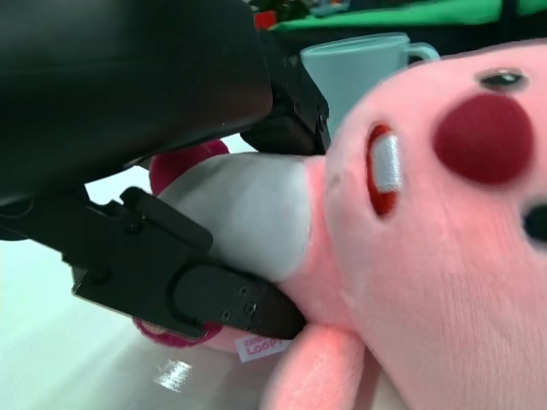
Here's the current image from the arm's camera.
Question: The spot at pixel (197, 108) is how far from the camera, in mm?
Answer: 73mm

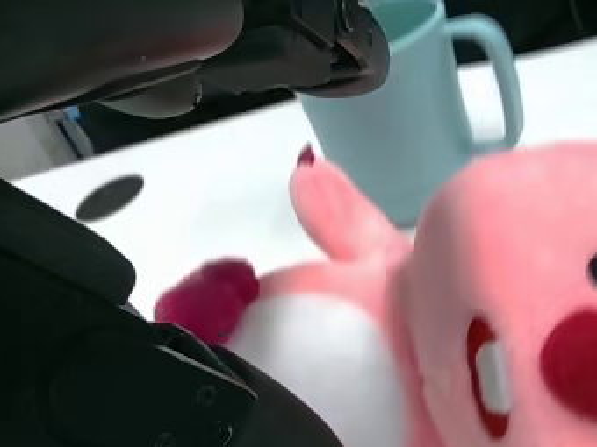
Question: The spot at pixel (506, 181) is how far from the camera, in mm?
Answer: 162mm

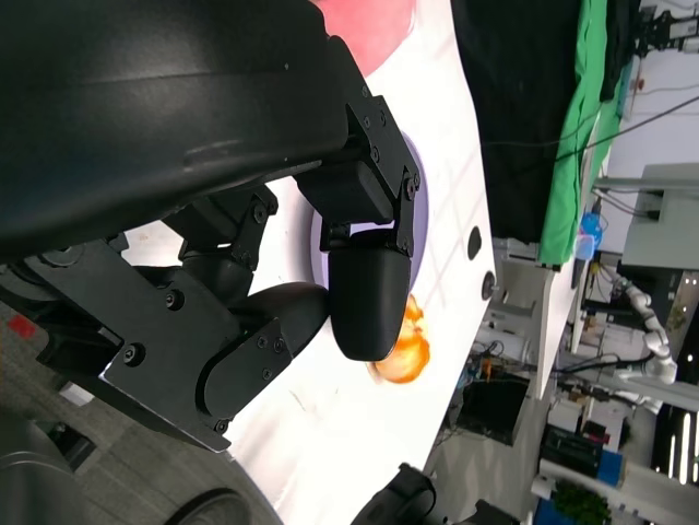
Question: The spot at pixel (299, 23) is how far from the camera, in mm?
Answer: 80mm

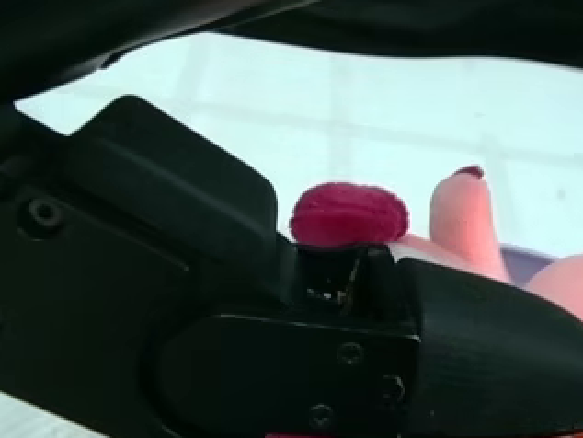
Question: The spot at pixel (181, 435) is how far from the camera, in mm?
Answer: 99mm

